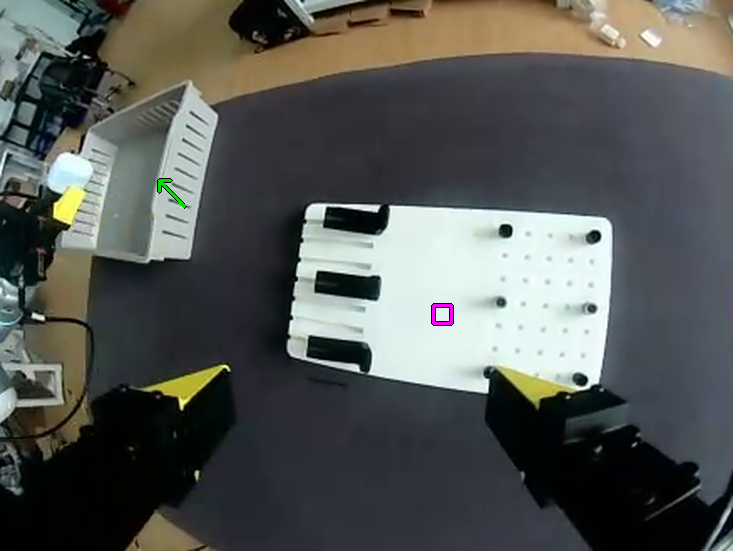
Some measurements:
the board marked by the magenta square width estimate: 159 mm
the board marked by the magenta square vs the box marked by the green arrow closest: The board
